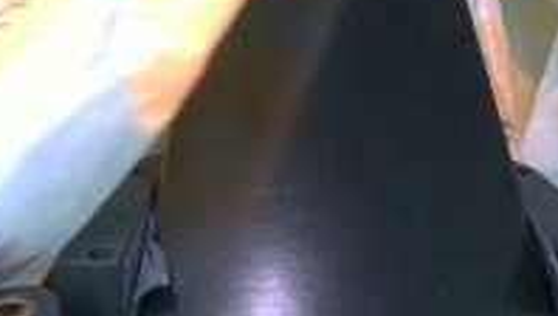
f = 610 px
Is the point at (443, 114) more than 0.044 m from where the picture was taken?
yep
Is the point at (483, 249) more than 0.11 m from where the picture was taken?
nope
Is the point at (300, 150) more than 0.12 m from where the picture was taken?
nope
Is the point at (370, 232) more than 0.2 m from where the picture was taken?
nope
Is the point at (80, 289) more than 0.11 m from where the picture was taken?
nope
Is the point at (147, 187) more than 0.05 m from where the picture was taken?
yep
